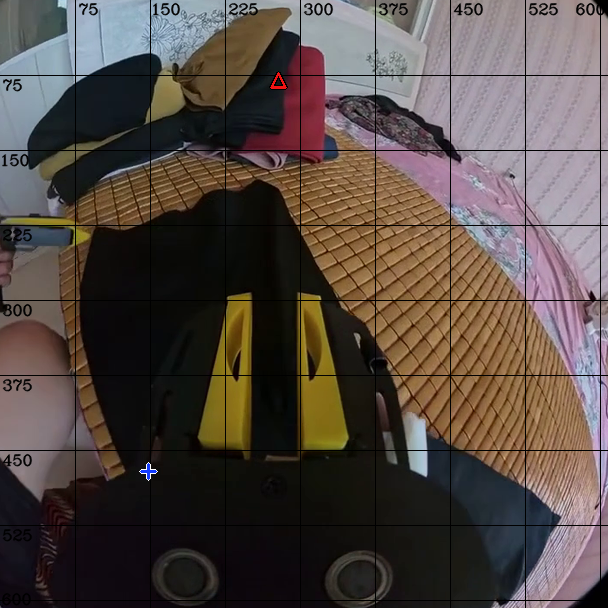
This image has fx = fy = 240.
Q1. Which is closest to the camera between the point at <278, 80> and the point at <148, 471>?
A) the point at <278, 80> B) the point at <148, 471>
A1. B

